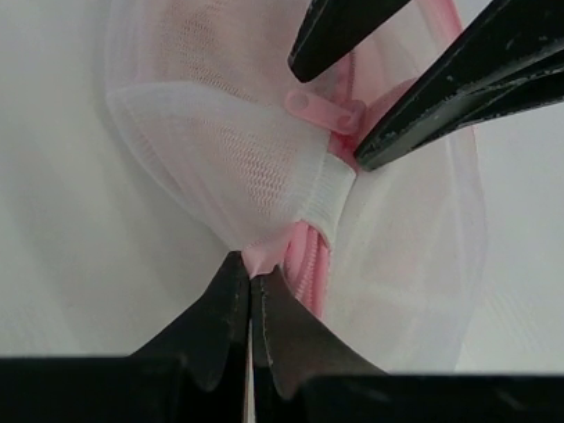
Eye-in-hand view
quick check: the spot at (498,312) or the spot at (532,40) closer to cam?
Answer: spot at (532,40)
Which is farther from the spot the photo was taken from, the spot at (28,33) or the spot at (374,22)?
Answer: spot at (28,33)
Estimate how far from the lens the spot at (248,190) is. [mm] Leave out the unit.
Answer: 145
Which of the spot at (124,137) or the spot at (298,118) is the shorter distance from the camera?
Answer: spot at (298,118)
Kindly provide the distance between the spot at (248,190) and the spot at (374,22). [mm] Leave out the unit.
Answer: 57
